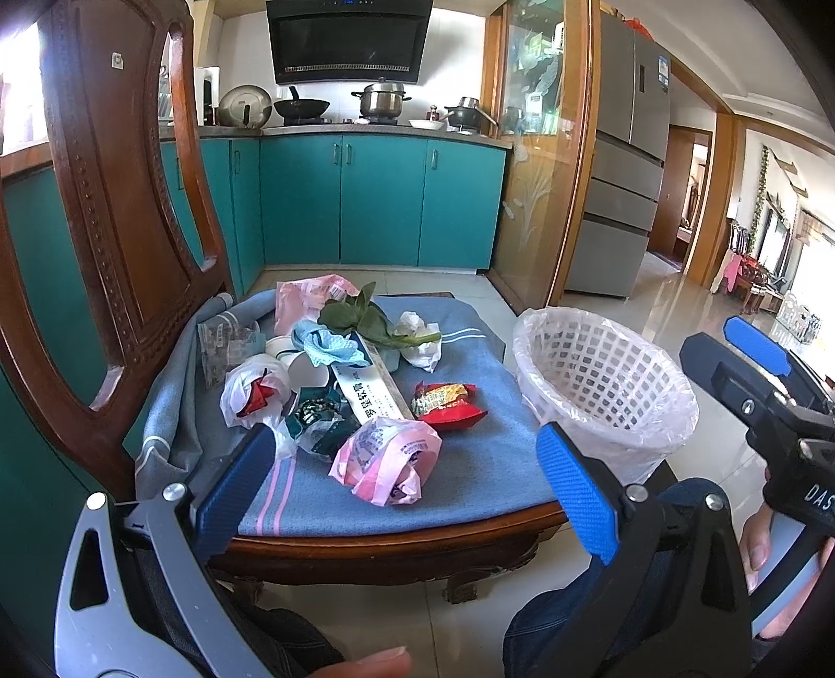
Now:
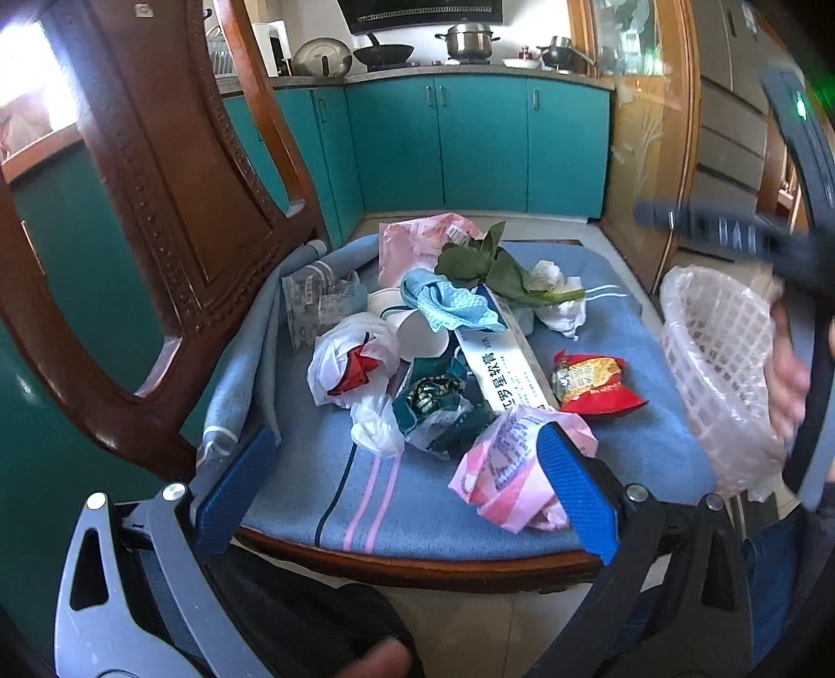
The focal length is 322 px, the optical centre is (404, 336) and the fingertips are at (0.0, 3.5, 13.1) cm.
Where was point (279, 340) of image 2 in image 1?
[196, 376]
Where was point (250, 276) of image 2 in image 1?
[173, 321]
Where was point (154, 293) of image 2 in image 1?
[103, 331]
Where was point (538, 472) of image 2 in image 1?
[388, 456]
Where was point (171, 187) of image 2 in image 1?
[120, 239]
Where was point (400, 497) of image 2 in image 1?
[296, 492]
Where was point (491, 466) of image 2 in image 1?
[359, 459]
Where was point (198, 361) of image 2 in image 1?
[136, 387]
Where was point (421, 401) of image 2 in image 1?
[305, 415]
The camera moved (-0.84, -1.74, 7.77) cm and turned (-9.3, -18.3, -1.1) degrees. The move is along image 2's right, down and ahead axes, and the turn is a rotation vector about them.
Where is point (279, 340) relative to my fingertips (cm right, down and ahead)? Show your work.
Match in image 1: (196, 376)
Lens distortion: too large to triangulate
Depth by eye ≈ 29.9 cm
Right of the camera ≈ -12.2 cm
Down from the camera ≈ 0.5 cm
From the fingertips = (right, down, depth) - fingertips = (-12.2, 0.5, 29.9) - (0.0, 3.5, 13.1) = (-12.2, -3.0, 16.8) cm
Between the fingers? no
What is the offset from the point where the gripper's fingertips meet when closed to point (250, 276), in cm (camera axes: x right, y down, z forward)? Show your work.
Match in image 1: (173, 321)
Lens distortion: too large to triangulate
Depth by eye ≈ 28.4 cm
Right of the camera ≈ -15.0 cm
Down from the camera ≈ -5.8 cm
From the fingertips = (right, down, depth) - fingertips = (-15.0, -5.8, 28.4) - (0.0, 3.5, 13.1) = (-15.0, -9.3, 15.3) cm
Between the fingers? no
